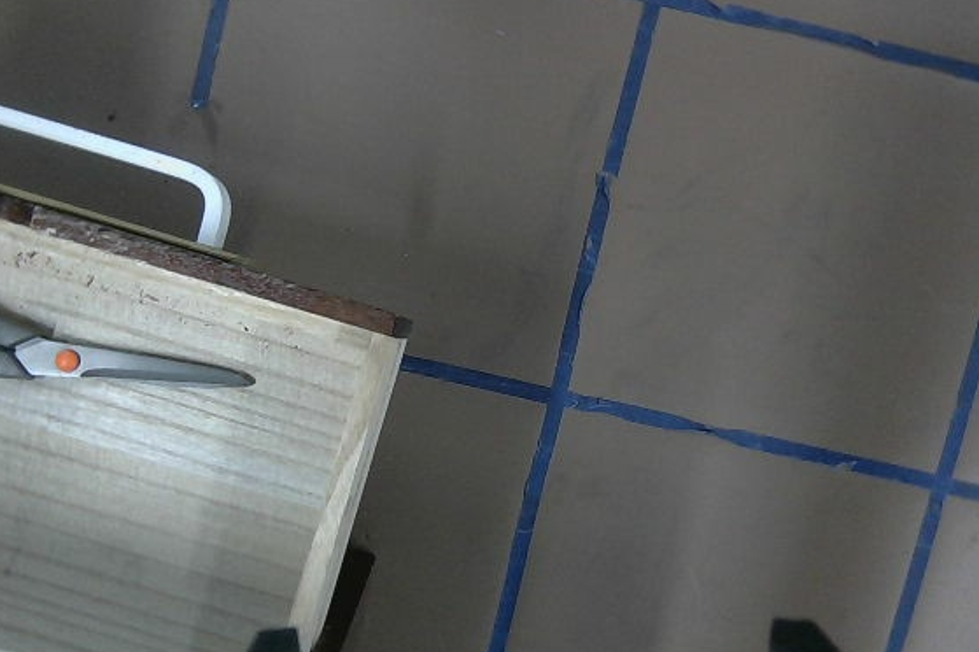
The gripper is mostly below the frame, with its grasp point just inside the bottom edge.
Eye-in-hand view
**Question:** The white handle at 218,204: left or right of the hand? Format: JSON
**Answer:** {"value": "left"}

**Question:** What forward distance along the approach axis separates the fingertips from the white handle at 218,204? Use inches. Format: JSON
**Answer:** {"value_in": 7.6}

